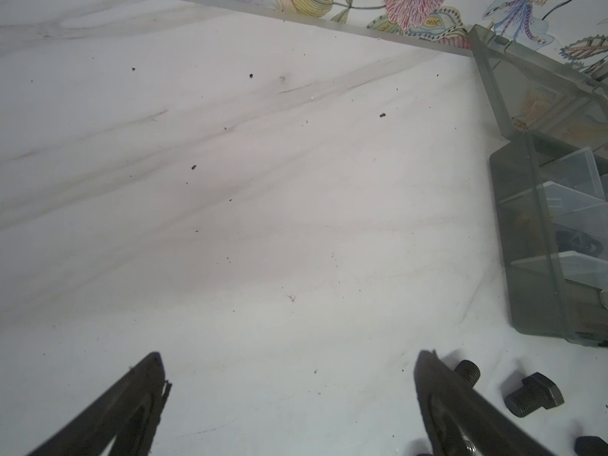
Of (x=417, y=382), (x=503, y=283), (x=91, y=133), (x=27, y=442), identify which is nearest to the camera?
(x=417, y=382)

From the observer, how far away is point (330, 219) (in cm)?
23.0

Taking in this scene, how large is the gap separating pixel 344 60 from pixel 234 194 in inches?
7.93

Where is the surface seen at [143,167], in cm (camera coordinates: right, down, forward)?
(-12.4, -4.4, 19.0)

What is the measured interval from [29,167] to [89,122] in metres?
0.049

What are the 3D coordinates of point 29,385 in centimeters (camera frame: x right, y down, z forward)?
(-15.7, 8.5, 13.9)

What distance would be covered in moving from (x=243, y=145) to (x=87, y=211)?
124 mm

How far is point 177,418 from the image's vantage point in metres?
0.158

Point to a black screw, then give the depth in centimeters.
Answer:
[534, 395], 22.9 centimeters

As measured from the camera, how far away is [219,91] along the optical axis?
0.228 m

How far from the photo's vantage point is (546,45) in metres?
0.449

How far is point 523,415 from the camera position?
22.6 cm

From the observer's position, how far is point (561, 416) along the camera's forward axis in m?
0.254

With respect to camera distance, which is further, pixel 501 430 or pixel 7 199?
pixel 7 199

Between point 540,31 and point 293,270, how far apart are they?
0.554 meters

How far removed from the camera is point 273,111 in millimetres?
241

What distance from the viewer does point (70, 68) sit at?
19.0 cm

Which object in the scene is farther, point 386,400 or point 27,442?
point 386,400
